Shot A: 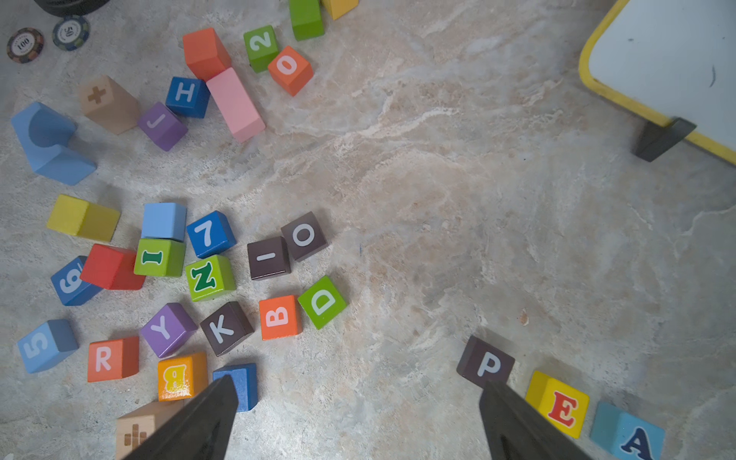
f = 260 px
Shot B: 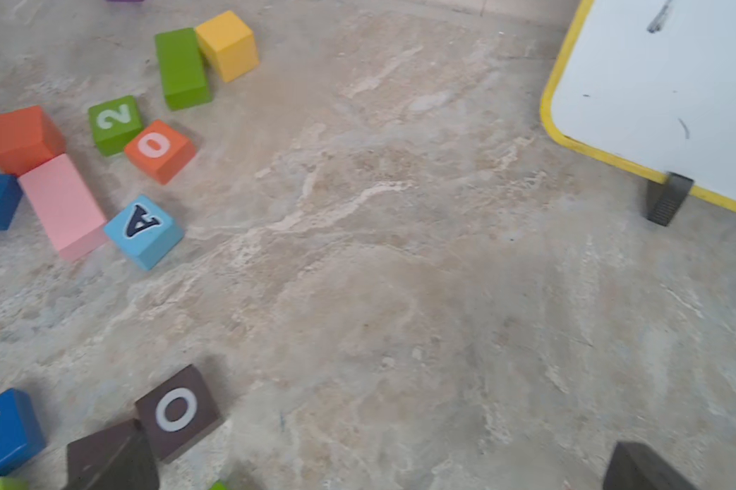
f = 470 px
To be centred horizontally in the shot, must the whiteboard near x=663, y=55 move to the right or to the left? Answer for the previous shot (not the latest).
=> left
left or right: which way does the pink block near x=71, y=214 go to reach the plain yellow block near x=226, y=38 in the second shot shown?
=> right
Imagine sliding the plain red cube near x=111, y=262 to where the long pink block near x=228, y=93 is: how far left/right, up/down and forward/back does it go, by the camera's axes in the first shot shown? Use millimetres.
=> right 79, up 148 and forward 35
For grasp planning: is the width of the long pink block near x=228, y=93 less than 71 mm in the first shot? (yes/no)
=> Yes.
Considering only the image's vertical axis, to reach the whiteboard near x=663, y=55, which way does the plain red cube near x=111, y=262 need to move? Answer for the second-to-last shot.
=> up
